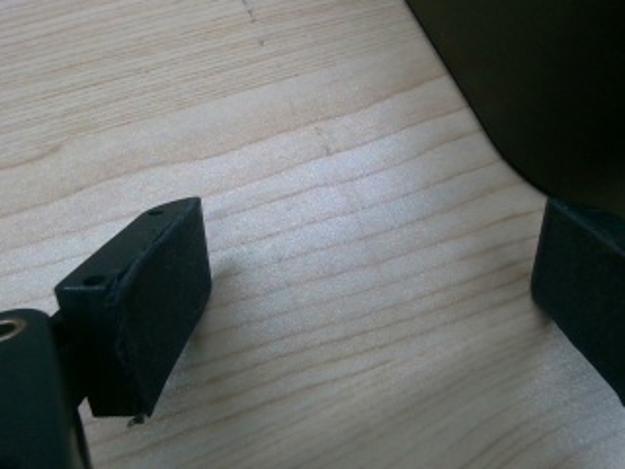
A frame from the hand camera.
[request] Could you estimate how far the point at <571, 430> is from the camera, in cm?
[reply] 8.4 centimetres
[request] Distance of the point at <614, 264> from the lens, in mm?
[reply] 65 millimetres
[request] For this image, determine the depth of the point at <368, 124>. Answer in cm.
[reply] 12.0 centimetres
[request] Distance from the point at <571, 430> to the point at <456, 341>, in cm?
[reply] 2.9 centimetres
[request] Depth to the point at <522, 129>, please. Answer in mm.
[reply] 100 millimetres
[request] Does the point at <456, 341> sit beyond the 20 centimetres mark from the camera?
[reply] No
